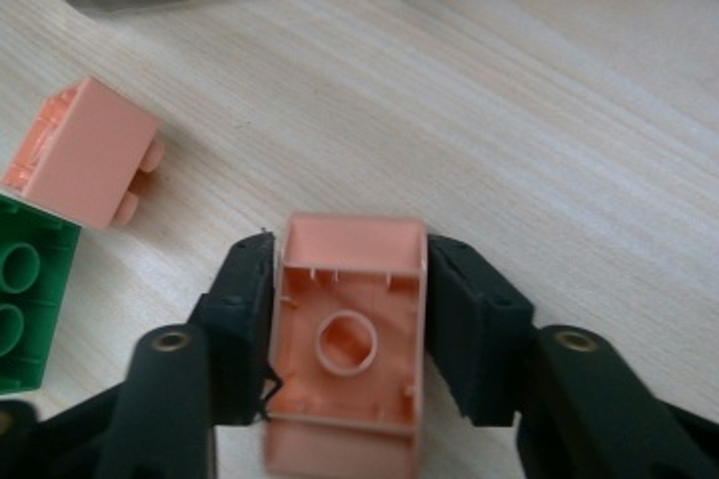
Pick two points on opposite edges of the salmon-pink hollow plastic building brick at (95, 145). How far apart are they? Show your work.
Physical size ≈ 3.1 cm
Endpoints: (58, 213), (123, 96)
Size in the image = √((123 − 58)² + (213 − 96)²) = 134 px
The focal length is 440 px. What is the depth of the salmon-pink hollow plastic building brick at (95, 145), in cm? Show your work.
Distance from the camera = focal length × physical size ÷ size in the image = 440 × 3.1 ÷ 134 = 10.2 cm
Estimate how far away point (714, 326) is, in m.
0.102
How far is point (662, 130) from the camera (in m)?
0.114
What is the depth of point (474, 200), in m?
0.117
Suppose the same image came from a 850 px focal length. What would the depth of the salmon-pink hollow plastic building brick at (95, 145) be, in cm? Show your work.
Distance from the camera = focal length × physical size ÷ size in the image = 850 × 3.1 ÷ 134 = 19.7 cm
